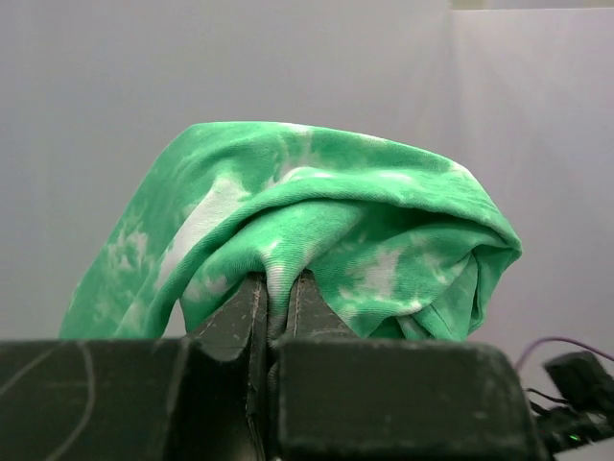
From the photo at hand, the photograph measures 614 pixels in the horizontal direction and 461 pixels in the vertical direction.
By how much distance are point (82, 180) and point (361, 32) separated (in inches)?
19.07

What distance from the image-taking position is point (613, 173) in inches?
26.29

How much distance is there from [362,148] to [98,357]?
14.5 centimetres

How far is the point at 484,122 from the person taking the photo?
722 mm

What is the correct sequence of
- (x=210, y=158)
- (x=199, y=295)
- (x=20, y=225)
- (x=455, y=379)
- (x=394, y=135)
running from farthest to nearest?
1. (x=394, y=135)
2. (x=20, y=225)
3. (x=210, y=158)
4. (x=199, y=295)
5. (x=455, y=379)

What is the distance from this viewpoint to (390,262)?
0.503ft

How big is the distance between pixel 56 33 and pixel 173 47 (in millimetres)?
139

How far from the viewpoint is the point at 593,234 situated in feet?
2.313

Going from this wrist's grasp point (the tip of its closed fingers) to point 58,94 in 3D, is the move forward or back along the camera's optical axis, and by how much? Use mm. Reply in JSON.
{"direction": "forward", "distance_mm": 325}

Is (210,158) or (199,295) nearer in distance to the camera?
(199,295)

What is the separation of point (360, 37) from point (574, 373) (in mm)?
622

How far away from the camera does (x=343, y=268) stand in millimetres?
146

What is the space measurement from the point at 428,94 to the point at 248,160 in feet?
2.064

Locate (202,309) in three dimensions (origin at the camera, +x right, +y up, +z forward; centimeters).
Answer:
(-3.5, -2.7, 13.5)

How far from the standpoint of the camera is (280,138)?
0.511ft

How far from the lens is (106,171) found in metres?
0.504

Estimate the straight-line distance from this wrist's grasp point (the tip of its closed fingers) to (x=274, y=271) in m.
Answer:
0.035

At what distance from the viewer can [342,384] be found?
1.24 inches

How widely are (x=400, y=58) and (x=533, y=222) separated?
425mm

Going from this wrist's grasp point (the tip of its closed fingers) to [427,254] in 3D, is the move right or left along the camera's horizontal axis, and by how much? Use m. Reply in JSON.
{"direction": "right", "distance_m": 0.059}

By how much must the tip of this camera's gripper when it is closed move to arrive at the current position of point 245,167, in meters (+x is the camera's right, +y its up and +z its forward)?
(-0.017, 0.044, 0.007)

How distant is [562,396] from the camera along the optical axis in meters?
0.576

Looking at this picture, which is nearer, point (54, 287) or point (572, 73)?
point (54, 287)

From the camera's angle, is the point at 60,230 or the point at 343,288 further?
the point at 60,230

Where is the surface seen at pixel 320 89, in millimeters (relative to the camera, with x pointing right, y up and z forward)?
(34, 232, 604)

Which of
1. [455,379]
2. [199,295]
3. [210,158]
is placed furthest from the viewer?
[210,158]

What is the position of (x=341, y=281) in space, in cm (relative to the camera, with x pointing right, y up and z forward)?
(1.6, -1.8, 14.5)
